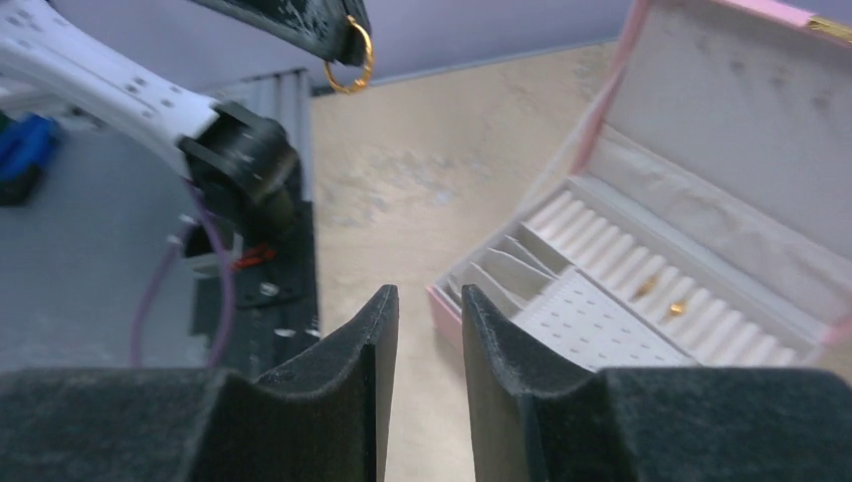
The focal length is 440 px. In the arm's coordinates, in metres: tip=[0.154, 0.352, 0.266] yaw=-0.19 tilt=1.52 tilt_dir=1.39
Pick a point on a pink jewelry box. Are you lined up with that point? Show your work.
Pink jewelry box: pixel (672, 263)
Going straight down, the gripper lands at: (461, 448)
Offset right in the image ≈ 0.180 m
Offset up in the image ≈ 0.121 m
Image right, in the arm's axes = (cos(yaw), sin(yaw)) = (cos(-0.19), sin(-0.19)) = (0.982, -0.189)
Image up, in the arm's axes = (-sin(yaw), cos(yaw)) = (0.189, 0.982)
Move = offset right · image right + offset up · image up = 0.180 · (0.982, -0.189) + 0.121 · (0.189, 0.982) = (0.200, 0.085) m
New position = tip + move = (0.154, 0.352) + (0.200, 0.085) = (0.354, 0.437) m
Length of the move = √(0.200² + 0.085²) = 0.217 m
Lined up (within 0.02 m)? 0.217 ≥ 0.02, so no
